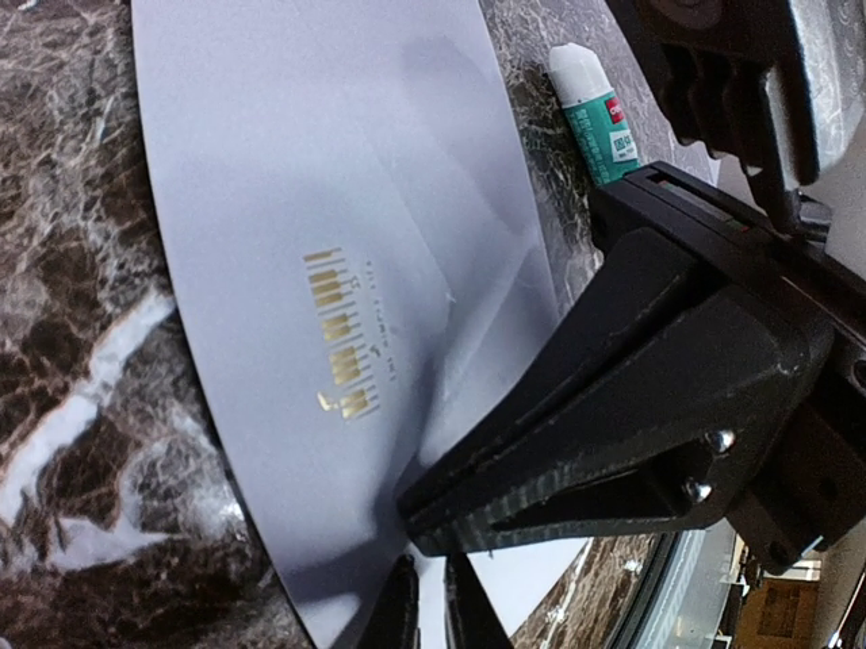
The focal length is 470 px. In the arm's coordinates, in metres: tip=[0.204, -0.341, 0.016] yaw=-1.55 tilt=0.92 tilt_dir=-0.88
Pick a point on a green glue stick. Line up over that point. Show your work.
Green glue stick: at (587, 98)
Going straight down, the gripper lands at: (410, 564)
Error right in the picture: about 0.080 m
Error up in the picture: about 0.145 m
Picture right, in the arm's axes = (cos(yaw), sin(yaw)) = (cos(-1.55), sin(-1.55)) = (0.021, -1.000)
Picture up, in the arm's axes = (-sin(yaw), cos(yaw)) = (1.000, 0.021)
Move = error right * picture right + error up * picture up = 0.080 * (0.021, -1.000) + 0.145 * (1.000, 0.021) = (0.147, -0.077) m
Target = tip + move = (0.204, -0.341) + (0.147, -0.077) = (0.351, -0.418) m
Distance to move = sqrt(0.147^2 + (-0.077)^2) = 0.166 m
Already lined up (within 0.02 m)? 0.166 >= 0.02, so no
